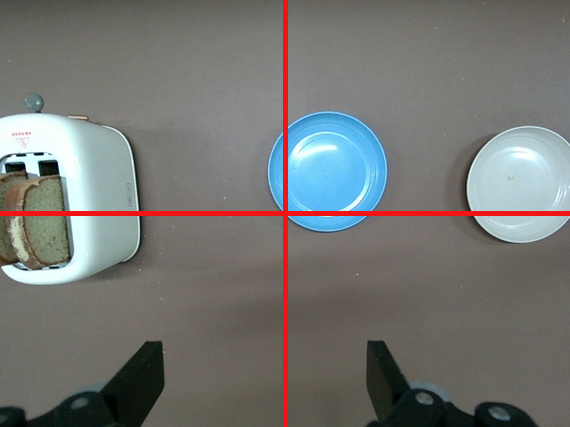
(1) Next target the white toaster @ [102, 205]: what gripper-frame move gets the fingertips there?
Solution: 24.6 centimetres left, 5.2 centimetres up and 31.5 centimetres forward from the fingertips.
